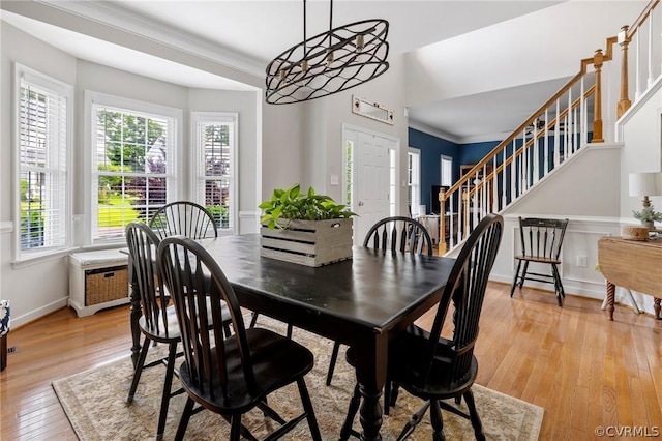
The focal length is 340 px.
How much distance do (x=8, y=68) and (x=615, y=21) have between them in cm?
643

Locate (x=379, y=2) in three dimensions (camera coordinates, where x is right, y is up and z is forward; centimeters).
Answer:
(39, 177, 273)

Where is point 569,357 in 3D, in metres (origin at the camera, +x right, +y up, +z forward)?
(1.67, -0.96, 2.36)

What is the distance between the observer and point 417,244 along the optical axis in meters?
2.34

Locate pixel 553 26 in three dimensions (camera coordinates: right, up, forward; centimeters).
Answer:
(301, 262, 454)

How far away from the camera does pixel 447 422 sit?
1678 millimetres

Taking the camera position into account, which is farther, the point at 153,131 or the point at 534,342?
the point at 153,131

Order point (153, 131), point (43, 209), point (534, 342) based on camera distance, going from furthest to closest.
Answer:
point (153, 131)
point (43, 209)
point (534, 342)

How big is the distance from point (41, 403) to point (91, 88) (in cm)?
299

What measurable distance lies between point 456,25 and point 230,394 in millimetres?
3414

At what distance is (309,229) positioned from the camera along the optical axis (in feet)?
5.48

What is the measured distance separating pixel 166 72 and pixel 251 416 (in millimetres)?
3495

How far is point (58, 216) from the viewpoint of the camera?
3275 millimetres

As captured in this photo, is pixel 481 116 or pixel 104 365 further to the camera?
pixel 481 116

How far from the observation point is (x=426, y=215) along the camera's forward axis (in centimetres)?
760

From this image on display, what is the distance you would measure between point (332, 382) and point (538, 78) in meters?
4.93

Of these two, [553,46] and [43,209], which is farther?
[553,46]

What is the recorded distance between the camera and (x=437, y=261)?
1848 mm

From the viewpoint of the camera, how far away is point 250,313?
127 inches

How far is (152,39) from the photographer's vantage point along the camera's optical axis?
3121mm

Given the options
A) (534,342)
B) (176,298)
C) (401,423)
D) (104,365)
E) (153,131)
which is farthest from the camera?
(153,131)

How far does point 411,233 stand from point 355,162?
2.79 m

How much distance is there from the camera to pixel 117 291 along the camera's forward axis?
331 centimetres
